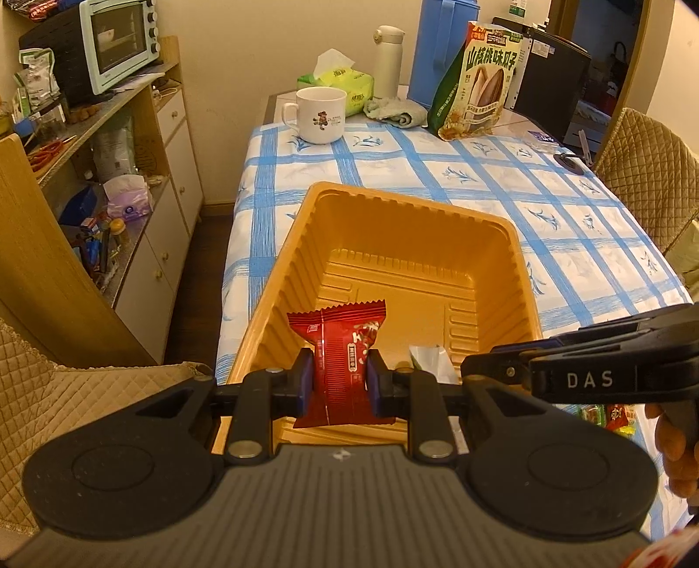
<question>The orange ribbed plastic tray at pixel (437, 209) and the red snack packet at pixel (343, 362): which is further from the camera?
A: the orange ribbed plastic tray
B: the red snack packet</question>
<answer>A</answer>
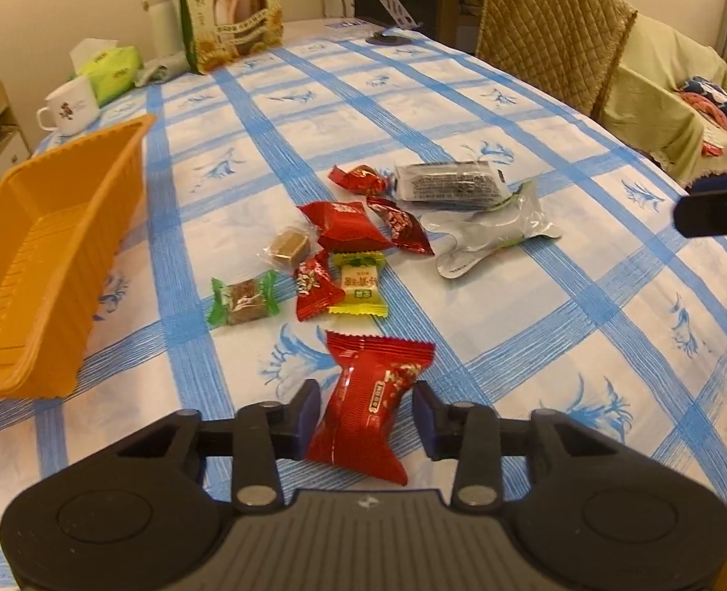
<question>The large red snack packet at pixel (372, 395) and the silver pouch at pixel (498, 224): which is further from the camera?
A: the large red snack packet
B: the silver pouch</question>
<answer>B</answer>
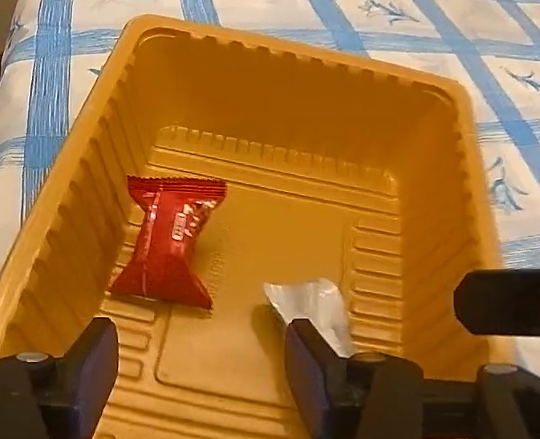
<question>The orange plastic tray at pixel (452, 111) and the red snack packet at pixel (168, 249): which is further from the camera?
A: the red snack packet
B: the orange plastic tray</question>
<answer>B</answer>
